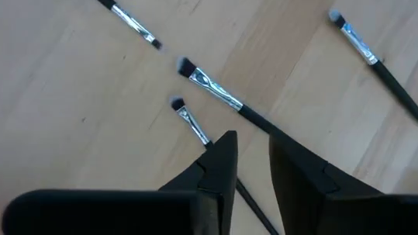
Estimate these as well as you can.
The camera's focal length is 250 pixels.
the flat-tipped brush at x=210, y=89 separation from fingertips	7.1 centimetres
